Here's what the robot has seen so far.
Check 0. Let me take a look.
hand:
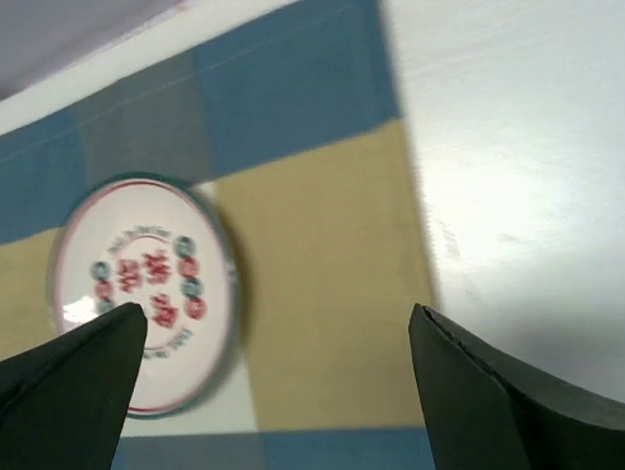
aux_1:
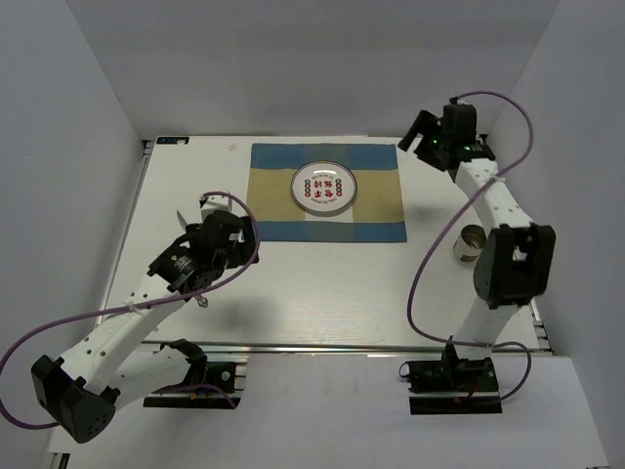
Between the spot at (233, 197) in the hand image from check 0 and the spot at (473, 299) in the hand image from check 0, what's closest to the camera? The spot at (473, 299) in the hand image from check 0.
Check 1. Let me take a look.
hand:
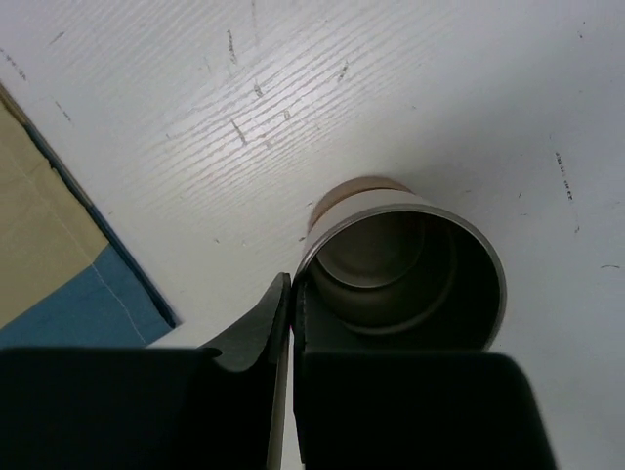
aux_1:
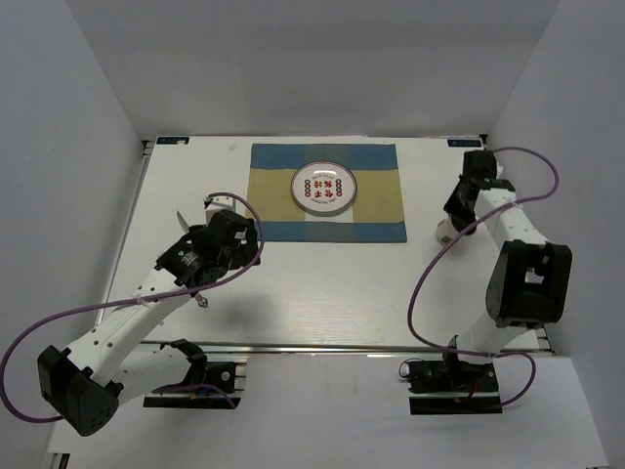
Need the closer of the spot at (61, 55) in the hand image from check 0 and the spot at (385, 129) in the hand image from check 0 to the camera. The spot at (385, 129) in the hand image from check 0.
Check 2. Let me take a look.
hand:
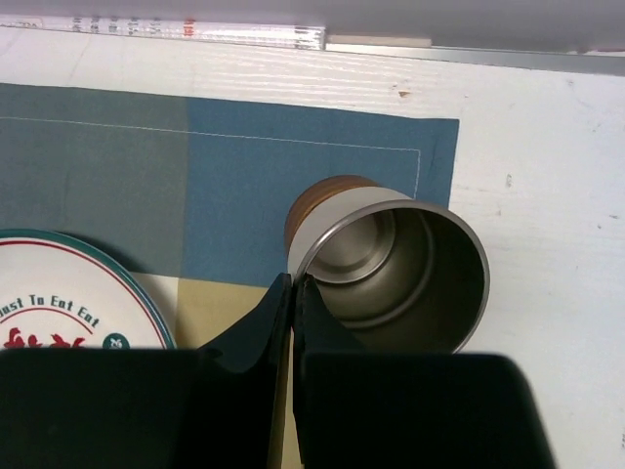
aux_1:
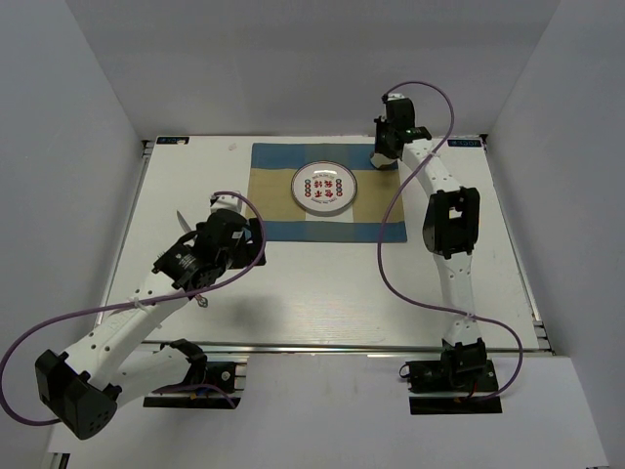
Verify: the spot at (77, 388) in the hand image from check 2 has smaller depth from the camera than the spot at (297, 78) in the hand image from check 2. Yes.
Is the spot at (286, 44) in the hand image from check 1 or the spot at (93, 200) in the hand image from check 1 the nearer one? The spot at (286, 44) in the hand image from check 1.
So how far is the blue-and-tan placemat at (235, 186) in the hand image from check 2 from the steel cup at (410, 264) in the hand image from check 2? 11.4 cm.
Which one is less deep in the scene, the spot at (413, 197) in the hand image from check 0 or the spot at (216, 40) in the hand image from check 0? The spot at (413, 197) in the hand image from check 0.
